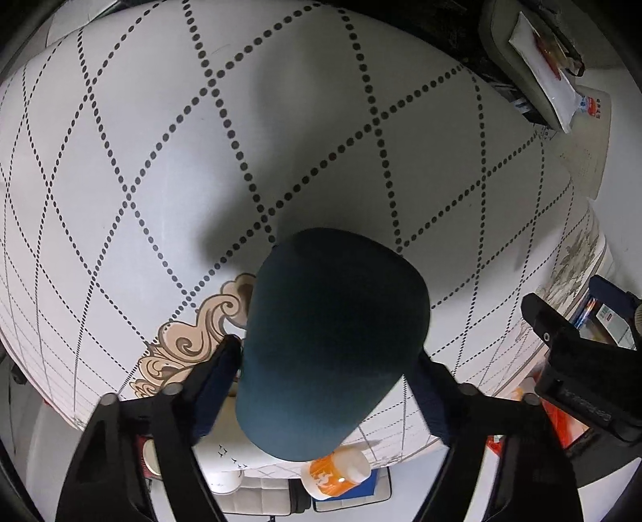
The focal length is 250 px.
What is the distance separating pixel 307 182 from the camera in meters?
0.115

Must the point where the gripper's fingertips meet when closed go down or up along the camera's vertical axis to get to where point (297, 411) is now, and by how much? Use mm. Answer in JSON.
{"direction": "down", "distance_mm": 18}

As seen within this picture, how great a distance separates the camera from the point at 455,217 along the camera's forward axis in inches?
5.39

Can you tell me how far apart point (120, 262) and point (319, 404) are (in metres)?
0.141

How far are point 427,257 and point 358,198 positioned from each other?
0.209 ft

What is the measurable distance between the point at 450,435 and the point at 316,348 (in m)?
0.056

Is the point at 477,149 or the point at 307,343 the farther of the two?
the point at 477,149

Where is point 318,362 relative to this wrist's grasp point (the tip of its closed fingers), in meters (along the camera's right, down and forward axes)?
(-0.001, -0.006, -0.049)

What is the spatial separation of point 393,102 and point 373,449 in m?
0.544

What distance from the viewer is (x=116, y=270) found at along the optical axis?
121 millimetres

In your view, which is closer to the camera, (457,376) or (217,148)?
(217,148)

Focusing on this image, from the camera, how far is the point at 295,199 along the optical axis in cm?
11.9

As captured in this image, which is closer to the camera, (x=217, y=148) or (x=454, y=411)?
(x=454, y=411)

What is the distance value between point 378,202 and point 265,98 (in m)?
0.078

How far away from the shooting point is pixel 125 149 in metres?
0.086

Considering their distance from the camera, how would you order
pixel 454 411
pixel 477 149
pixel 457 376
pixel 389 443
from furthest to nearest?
pixel 389 443 > pixel 457 376 > pixel 477 149 > pixel 454 411

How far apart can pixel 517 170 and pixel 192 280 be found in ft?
0.755

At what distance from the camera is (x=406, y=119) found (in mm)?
102

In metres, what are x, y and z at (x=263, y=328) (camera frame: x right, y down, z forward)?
(-0.021, 0.021, 0.091)

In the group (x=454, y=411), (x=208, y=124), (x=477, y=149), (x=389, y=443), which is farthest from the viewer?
(x=389, y=443)

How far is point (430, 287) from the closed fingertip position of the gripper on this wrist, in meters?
0.091

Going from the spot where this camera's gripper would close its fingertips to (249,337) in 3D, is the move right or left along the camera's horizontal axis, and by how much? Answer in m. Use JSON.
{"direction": "left", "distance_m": 0.030}

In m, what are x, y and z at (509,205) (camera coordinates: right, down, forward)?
(0.140, -0.049, 0.137)

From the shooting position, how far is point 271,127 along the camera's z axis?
0.097 m

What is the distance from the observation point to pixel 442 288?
0.553 ft

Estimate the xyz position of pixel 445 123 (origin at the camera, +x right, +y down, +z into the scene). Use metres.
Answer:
(0.069, -0.081, 0.103)

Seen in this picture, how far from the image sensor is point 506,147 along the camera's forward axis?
4.42 inches
